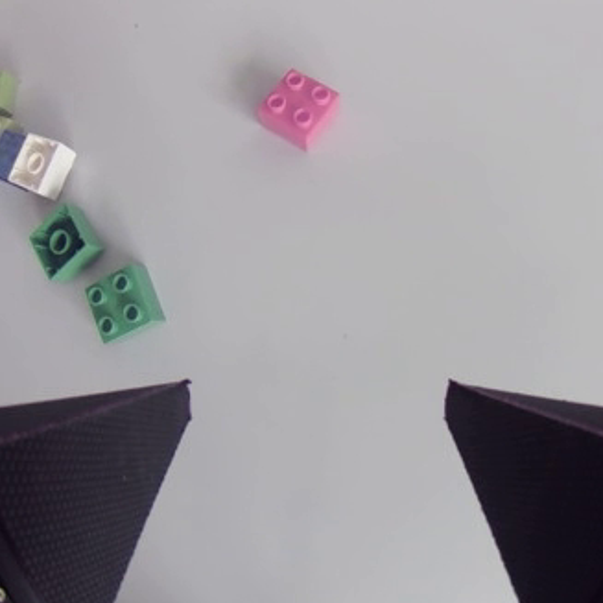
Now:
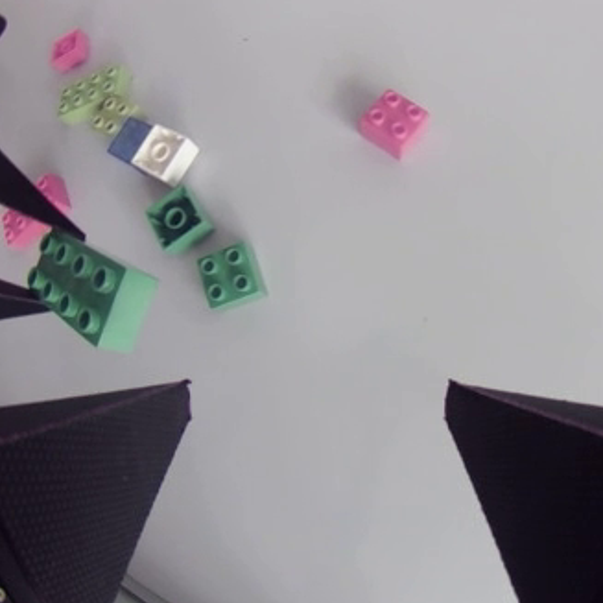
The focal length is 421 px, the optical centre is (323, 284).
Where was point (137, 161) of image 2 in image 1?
[13, 177]
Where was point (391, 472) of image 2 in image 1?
[325, 504]
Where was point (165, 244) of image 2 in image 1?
[51, 272]
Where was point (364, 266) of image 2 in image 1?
[270, 279]
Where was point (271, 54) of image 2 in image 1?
[161, 39]
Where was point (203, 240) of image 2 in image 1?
[92, 264]
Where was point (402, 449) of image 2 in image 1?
[334, 479]
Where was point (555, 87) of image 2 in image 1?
[489, 55]
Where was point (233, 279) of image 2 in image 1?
[122, 309]
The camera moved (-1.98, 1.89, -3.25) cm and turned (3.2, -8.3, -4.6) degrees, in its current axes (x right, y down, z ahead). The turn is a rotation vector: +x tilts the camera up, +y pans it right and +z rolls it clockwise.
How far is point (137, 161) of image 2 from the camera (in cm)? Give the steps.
Match in image 1: (13, 177)
Lens distortion: too large to triangulate
Depth by eye ≈ 25.3 cm
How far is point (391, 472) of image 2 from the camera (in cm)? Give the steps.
Match in image 1: (325, 504)
Lens distortion: too large to triangulate
Depth by eye ≈ 22.6 cm
